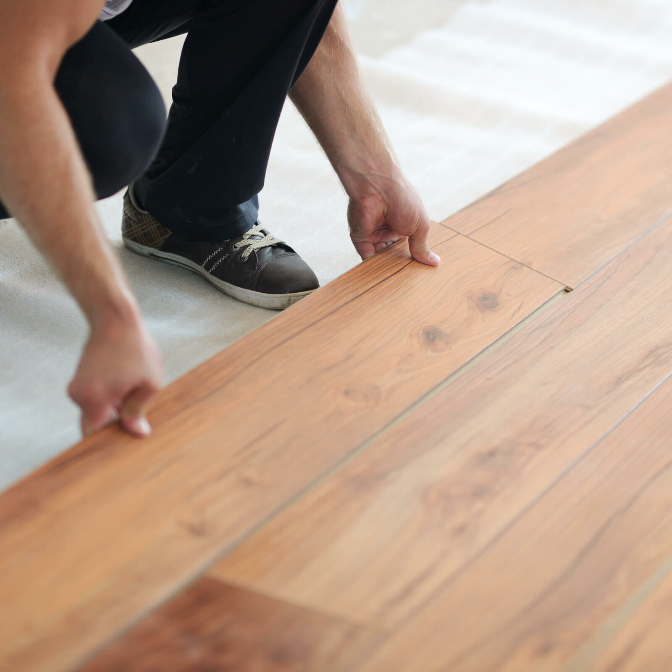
> What does the brown leather sneaker measure across (feet)?
0.3 feet
> Distance, the white rubber sole near (x=221, y=284) to the brown leather sneaker near (x=227, y=259) (feet)?
0.1 feet
> Distance of the brown leather sneaker from the lens?
A. 9.0 feet B. 4.6 feet
B
